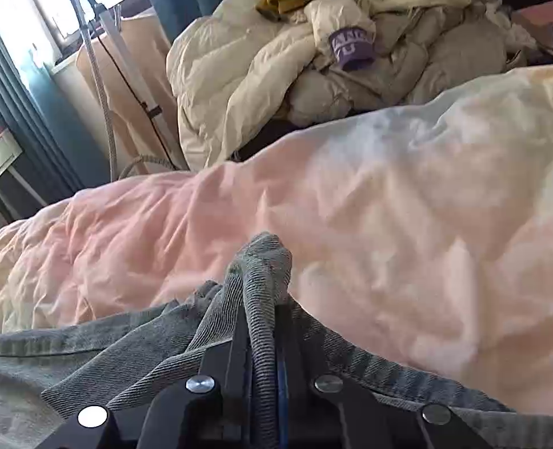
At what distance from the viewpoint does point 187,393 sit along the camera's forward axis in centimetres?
7.2

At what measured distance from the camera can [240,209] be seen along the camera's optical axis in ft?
0.942

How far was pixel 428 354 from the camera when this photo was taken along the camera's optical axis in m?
0.161

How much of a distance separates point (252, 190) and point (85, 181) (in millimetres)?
1516

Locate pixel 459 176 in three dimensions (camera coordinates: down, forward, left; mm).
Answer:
(-35, 230, -134)

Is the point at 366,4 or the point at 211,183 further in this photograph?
the point at 366,4

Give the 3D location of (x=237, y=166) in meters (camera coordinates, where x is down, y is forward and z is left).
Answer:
(-0.053, 0.318, 0.036)

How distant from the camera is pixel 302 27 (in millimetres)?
728

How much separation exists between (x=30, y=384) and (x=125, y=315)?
0.115 metres

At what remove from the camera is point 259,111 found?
72.8cm

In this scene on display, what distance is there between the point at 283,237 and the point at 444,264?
0.113 meters

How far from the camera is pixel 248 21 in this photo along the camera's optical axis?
84.1cm

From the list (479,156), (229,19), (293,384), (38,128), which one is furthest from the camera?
(38,128)

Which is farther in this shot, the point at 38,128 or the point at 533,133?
the point at 38,128

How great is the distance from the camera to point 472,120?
0.865 ft

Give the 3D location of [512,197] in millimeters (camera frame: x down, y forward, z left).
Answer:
(-19, 206, -167)

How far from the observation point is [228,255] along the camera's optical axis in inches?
10.27

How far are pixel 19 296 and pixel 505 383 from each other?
0.458m

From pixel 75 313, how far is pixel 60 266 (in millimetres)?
85

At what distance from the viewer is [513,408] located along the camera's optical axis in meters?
0.127

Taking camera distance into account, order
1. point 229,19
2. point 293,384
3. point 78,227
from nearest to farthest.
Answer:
point 293,384, point 78,227, point 229,19

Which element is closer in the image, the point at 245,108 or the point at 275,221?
the point at 275,221

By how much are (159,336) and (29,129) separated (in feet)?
5.489
